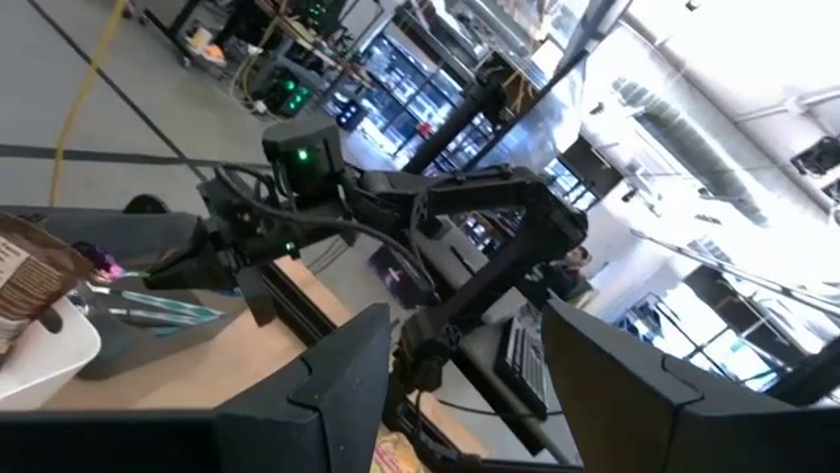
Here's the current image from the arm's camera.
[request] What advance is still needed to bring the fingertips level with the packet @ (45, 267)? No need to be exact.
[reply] Around 18 centimetres to go.
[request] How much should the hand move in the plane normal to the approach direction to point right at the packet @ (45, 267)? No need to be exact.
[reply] It's 28 centimetres left and 6 centimetres down.
